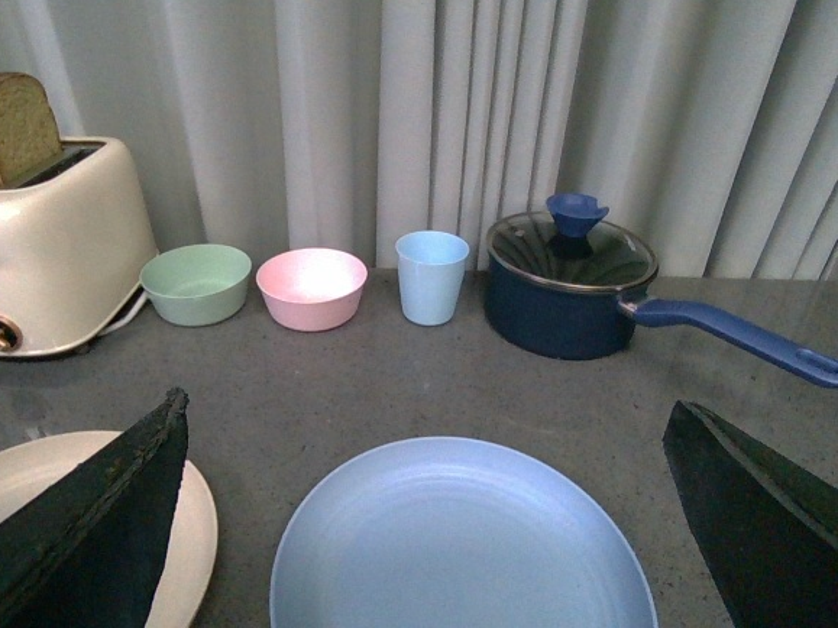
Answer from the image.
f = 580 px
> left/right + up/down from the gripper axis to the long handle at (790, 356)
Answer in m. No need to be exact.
Right by 0.30 meters; down by 0.18 meters.
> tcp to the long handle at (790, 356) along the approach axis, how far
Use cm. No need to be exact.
26 centimeters.
